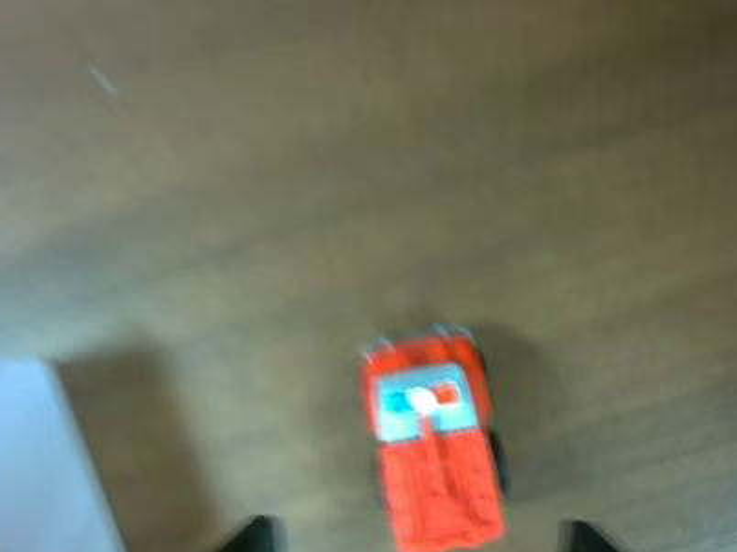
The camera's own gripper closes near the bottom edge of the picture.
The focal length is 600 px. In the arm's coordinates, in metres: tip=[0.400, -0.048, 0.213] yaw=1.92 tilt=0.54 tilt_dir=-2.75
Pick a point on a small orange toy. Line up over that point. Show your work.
Small orange toy: at (428, 391)
Where the gripper would land: (430, 454)
Gap right in the image ≈ -0.002 m
Gap up in the image ≈ 0.025 m
Image right, in the arm's axes = (cos(yaw), sin(yaw)) = (cos(1.92), sin(1.92)) = (-0.342, 0.940)
Image up, in the arm's axes = (-sin(yaw), cos(yaw)) = (-0.940, -0.342)
Move = gap right × image right + gap up × image up = -0.002 × (-0.342, 0.940) + 0.025 × (-0.940, -0.342) = (-0.023, -0.010) m
Goal = tip + move = (0.400, -0.048) + (-0.023, -0.010) = (0.377, -0.058) m
Distance to move = √((-0.023)² + (-0.010)²) = 0.025 m
Lined up before moving (within 0.02 m)? 0.025 ≥ 0.02, so no
